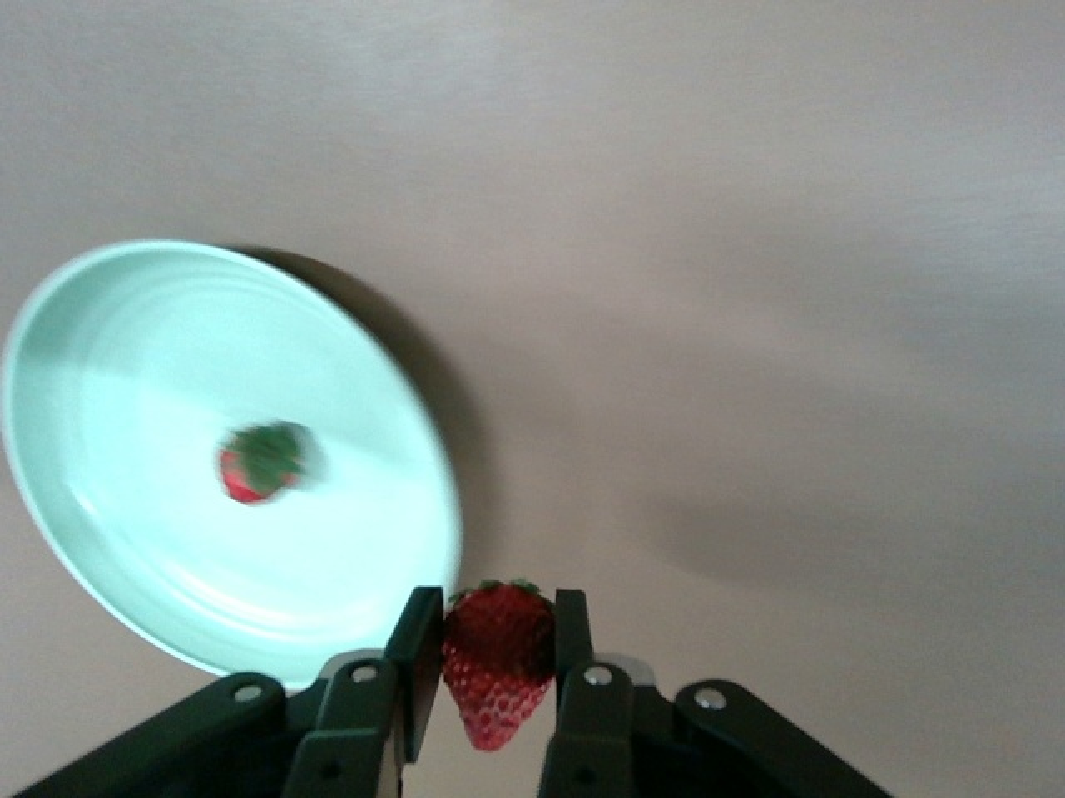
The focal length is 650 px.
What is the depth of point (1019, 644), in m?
0.242
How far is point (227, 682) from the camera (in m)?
0.111
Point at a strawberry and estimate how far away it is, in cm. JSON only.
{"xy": [495, 662], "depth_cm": 14.4}
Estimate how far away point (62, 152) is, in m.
0.247
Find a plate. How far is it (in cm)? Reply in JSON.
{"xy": [102, 549], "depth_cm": 29.4}
